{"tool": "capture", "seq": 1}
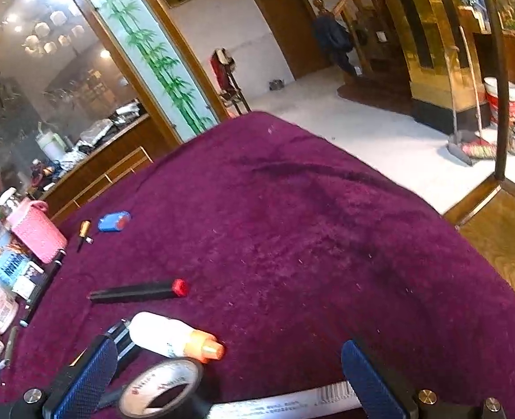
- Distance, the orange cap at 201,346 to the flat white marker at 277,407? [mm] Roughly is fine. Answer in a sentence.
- The flat white marker at 277,407 lies at a distance from the orange cap at 201,346 of about 63 millimetres.
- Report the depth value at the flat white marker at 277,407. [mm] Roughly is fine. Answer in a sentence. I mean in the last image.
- As far as I can tell, the flat white marker at 277,407 is 105 millimetres from the camera.
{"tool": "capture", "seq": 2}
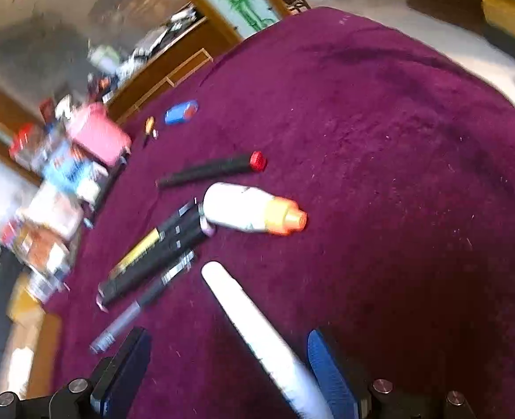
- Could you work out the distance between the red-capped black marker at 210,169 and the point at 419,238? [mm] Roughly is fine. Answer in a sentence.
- As the crow flies, the red-capped black marker at 210,169 to the point at 419,238 is 180 millimetres.
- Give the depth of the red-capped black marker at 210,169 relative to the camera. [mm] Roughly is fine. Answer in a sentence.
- From where the picture was taken, the red-capped black marker at 210,169 is about 242 millimetres away.
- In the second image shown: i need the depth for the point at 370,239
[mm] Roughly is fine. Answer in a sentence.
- The image puts the point at 370,239 at a depth of 133 millimetres.
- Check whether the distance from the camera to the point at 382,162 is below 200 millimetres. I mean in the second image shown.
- Yes
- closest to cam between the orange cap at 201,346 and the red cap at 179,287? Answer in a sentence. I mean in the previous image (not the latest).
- Between the orange cap at 201,346 and the red cap at 179,287, the lens is nearest to the orange cap.
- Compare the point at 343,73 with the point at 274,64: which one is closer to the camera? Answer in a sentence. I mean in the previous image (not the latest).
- The point at 343,73 and the point at 274,64 differ in depth, and the closer of them is the point at 343,73.
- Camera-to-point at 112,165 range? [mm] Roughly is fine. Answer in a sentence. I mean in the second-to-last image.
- The distance between the camera and the point at 112,165 comes out to 1084 millimetres.
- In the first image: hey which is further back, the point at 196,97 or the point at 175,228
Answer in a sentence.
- Out of the point at 196,97 and the point at 175,228, the one further from the camera is the point at 196,97.
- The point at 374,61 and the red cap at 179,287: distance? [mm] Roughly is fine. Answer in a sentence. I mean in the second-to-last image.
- The point at 374,61 and the red cap at 179,287 are 3274 millimetres apart.
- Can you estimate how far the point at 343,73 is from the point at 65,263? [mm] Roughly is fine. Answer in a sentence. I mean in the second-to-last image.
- The distance separating the point at 65,263 and the point at 343,73 is roughly 3428 millimetres.
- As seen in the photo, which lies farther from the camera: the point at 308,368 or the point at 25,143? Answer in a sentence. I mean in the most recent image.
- Between the point at 308,368 and the point at 25,143, the greater distance from the camera belongs to the point at 25,143.
